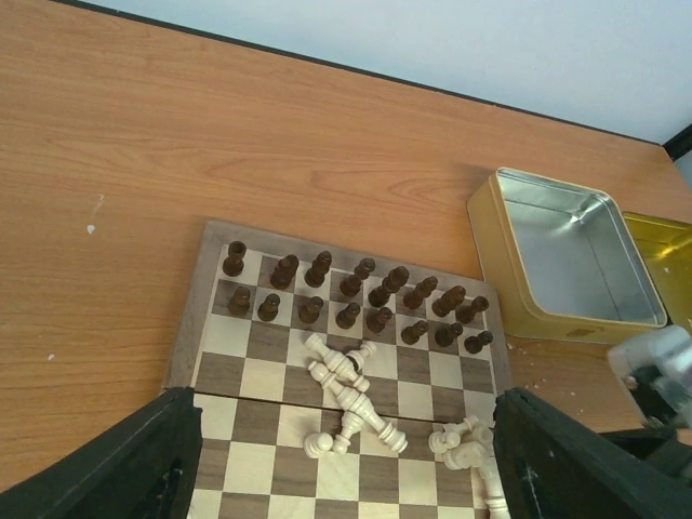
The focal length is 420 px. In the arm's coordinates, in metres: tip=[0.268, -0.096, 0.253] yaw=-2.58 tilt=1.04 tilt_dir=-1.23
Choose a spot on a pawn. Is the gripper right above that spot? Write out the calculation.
Pawn: pixel (267, 310)
Going straight down, the gripper lands at: (233, 487)
Gap right in the image ≈ 0.009 m
Gap up in the image ≈ 0.117 m
Image right, in the arm's axes = (cos(yaw), sin(yaw)) = (cos(-2.58), sin(-2.58)) = (-0.846, -0.533)
Image up, in the arm's axes = (-sin(yaw), cos(yaw)) = (0.533, -0.846)
Move = gap right · image right + gap up · image up = 0.009 · (-0.846, -0.533) + 0.117 · (0.533, -0.846) = (0.055, -0.104) m
New position = tip + move = (0.268, -0.096) + (0.055, -0.104) = (0.323, -0.200) m
Distance to move = √(0.055² + (-0.104)²) = 0.118 m
Lined up (within 0.02 m)? 0.118 ≥ 0.02, so no
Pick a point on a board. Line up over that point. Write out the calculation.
Board: pixel (261, 400)
Going straight down, the gripper lands at: (233, 487)
Gap right in the image ≈ 0.013 m
Gap up in the image ≈ 0.056 m
Image right, in the arm's axes = (cos(yaw), sin(yaw)) = (cos(-2.58), sin(-2.58)) = (-0.846, -0.533)
Image up, in the arm's axes = (-sin(yaw), cos(yaw)) = (0.533, -0.846)
Move = gap right · image right + gap up · image up = 0.013 · (-0.846, -0.533) + 0.056 · (0.533, -0.846) = (0.019, -0.054) m
New position = tip + move = (0.268, -0.096) + (0.019, -0.054) = (0.287, -0.150) m
Distance to move = √(0.019² + (-0.054)²) = 0.057 m
Lined up before the move (within 0.02 m)? 0.057 ≥ 0.02, so no
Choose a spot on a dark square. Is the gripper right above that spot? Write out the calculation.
Dark square: pixel (220, 377)
Going straight down, the gripper lands at: (233, 487)
Gap right in the image ≈ -0.018 m
Gap up in the image ≈ 0.068 m
Image right, in the arm's axes = (cos(yaw), sin(yaw)) = (cos(-2.58), sin(-2.58)) = (-0.846, -0.533)
Image up, in the arm's axes = (-sin(yaw), cos(yaw)) = (0.533, -0.846)
Move = gap right · image right + gap up · image up = -0.018 · (-0.846, -0.533) + 0.068 · (0.533, -0.846) = (0.051, -0.048) m
New position = tip + move = (0.268, -0.096) + (0.051, -0.048) = (0.319, -0.144) m
Distance to move = √(0.051² + (-0.048)²) = 0.070 m
Lined up (within 0.02 m)? 0.070 ≥ 0.02, so no
